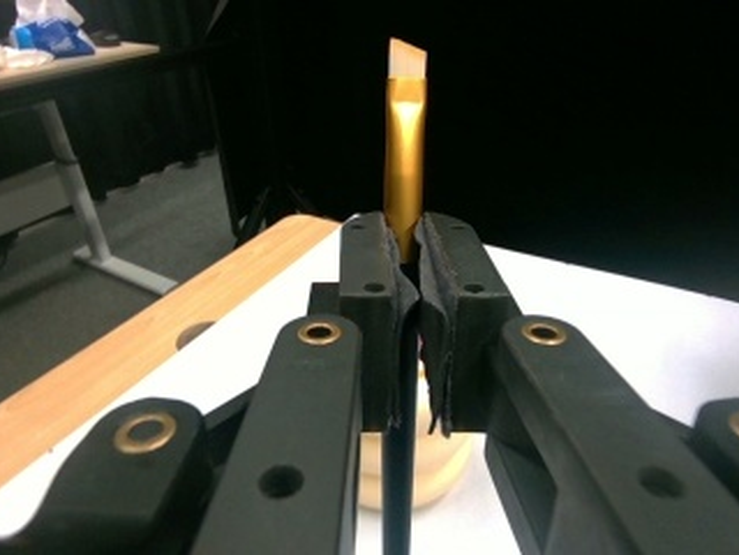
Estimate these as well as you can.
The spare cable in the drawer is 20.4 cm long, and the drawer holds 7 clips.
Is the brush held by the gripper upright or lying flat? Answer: Upright
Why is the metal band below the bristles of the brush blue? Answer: It's gold, not blue.
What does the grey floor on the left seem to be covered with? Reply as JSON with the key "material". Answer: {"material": "carpet"}
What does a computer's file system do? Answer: It organises how files are stored on a drive and found again.
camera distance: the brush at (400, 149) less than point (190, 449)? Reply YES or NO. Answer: NO.
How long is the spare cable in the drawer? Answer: 20.4 cm
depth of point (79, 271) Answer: It's 178.7 cm away.
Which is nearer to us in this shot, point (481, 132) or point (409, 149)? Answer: Point (409, 149), by the look of it.
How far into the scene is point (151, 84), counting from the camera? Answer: Maybe 228.8 cm.
